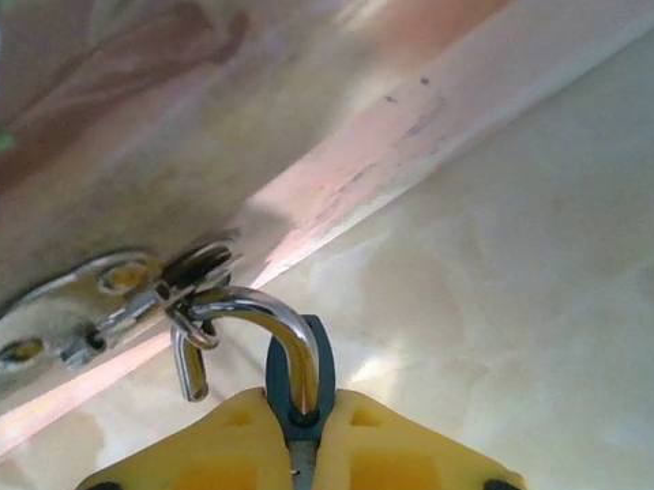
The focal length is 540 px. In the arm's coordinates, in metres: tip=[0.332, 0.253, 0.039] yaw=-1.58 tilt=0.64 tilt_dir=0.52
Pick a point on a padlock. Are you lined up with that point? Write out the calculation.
Padlock: at (290, 377)
Going straight down, the gripper lands at: (338, 388)
Error right in the image ≈ 0.003 m
Error up in the image ≈ 0.010 m
Image right, in the arm's axes = (cos(yaw), sin(yaw)) = (cos(-1.58), sin(-1.58)) = (-0.009, -1.000)
Image up, in the arm's axes = (-sin(yaw), cos(yaw)) = (1.000, -0.009)
Move = error right × image right + error up × image up = 0.003 × (-0.009, -1.000) + 0.010 × (1.000, -0.009) = (0.010, -0.003) m
Goal = tip + move = (0.332, 0.253) + (0.010, -0.003) = (0.342, 0.250) m
Distance to move = √(0.010² + (-0.003)²) = 0.010 m
Lined up (within 0.02 m)? 0.010 < 0.02, so yes
